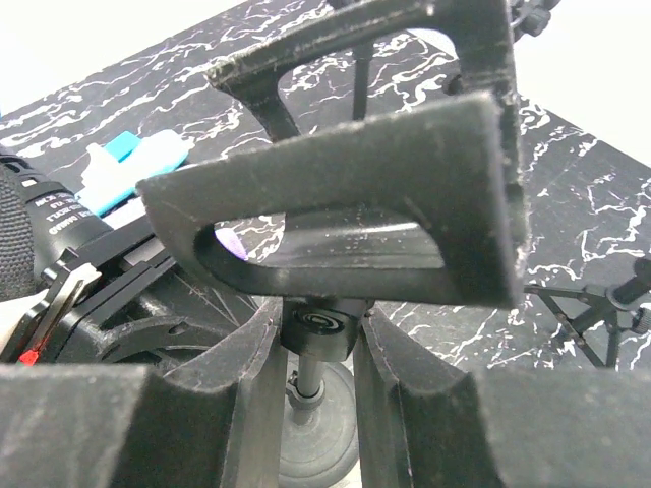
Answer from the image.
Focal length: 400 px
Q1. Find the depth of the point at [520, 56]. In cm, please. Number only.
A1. 53.8

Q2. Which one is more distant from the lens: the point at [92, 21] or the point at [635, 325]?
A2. point at [92, 21]

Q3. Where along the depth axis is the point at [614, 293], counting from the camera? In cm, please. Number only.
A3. 30.8

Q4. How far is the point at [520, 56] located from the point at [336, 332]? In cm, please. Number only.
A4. 57.7

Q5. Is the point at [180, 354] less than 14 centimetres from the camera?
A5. no

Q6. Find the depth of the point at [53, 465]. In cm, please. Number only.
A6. 2.9

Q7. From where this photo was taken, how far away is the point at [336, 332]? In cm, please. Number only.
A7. 11.0

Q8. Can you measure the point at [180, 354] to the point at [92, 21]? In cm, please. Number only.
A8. 64.7

